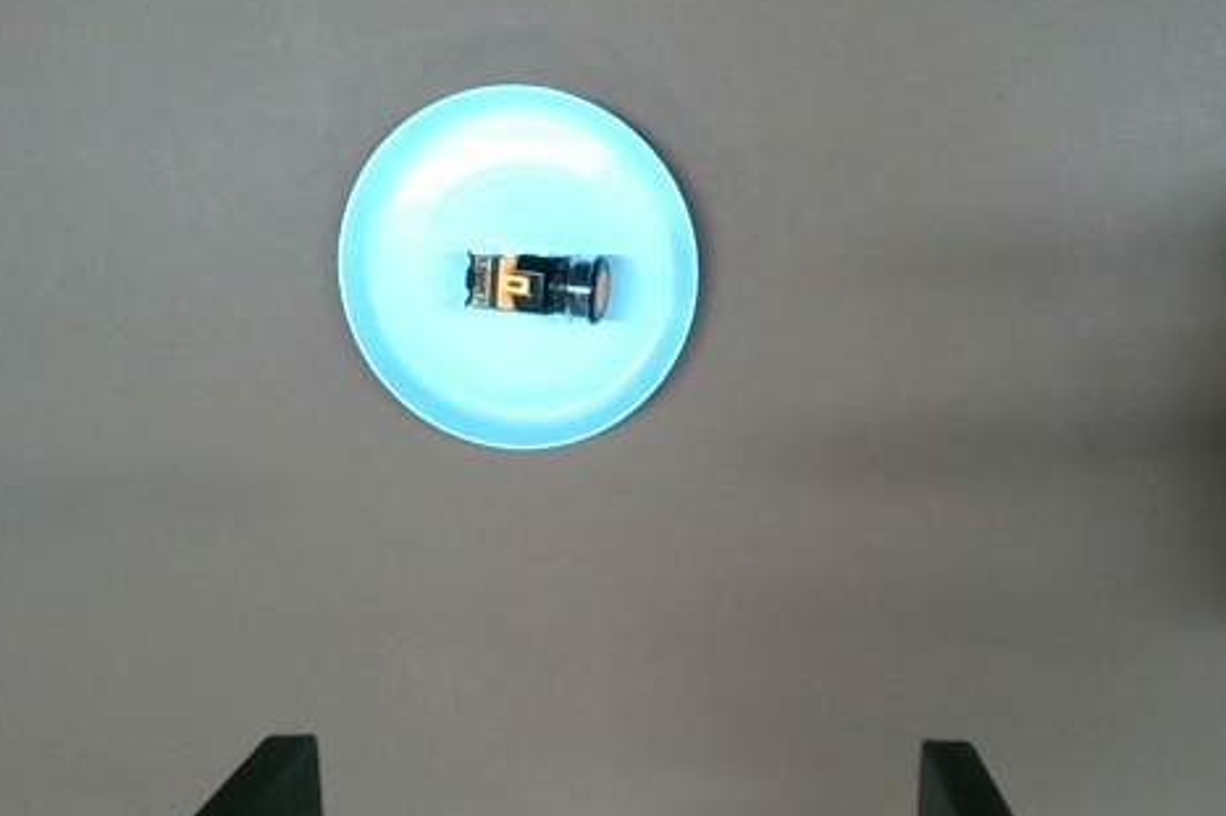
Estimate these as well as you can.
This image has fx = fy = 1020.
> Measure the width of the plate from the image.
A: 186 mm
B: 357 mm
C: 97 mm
A
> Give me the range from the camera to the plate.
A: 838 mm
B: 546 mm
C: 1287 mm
B
